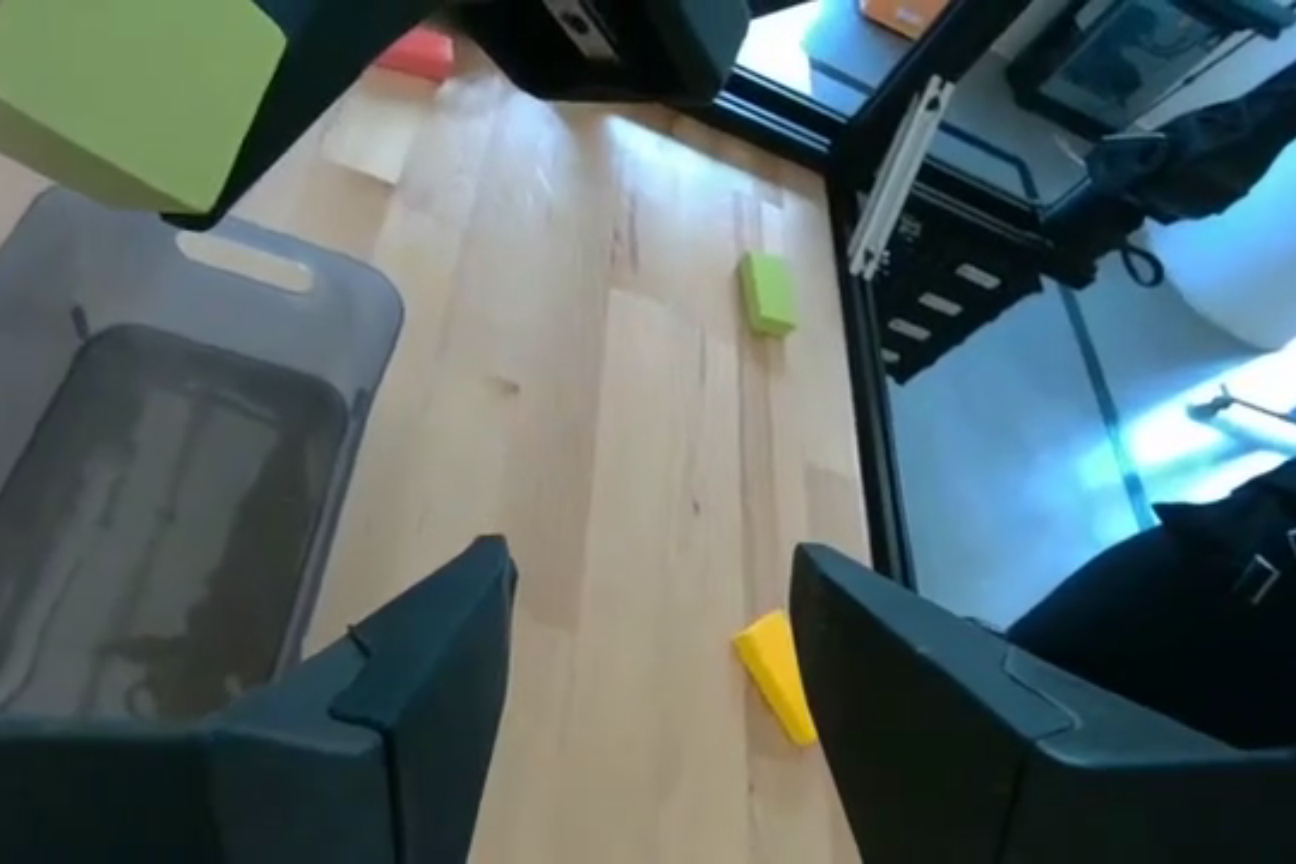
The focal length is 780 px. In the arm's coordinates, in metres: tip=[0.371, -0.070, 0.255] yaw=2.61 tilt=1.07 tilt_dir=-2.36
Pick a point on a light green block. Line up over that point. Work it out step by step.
Light green block: at (106, 87)
Spot straight below the gripper: below the picture
Offset right in the picture ≈ -0.083 m
Offset up in the picture ≈ 0.043 m
Picture right, in the arm's axes = (cos(yaw), sin(yaw)) = (cos(2.61), sin(2.61)) = (-0.862, 0.507)
Picture up, in the arm's axes = (-sin(yaw), cos(yaw)) = (-0.507, -0.862)
Move = offset right × picture right + offset up × picture up = -0.083 × (-0.862, 0.507) + 0.043 × (-0.507, -0.862) = (0.050, -0.079) m
Goal = tip + move = (0.371, -0.070) + (0.050, -0.079) = (0.421, -0.149) m
Distance to move = √(0.050² + (-0.079)²) = 0.093 m
Lined up before moving (within 0.02 m)? 0.093 ≥ 0.02, so no
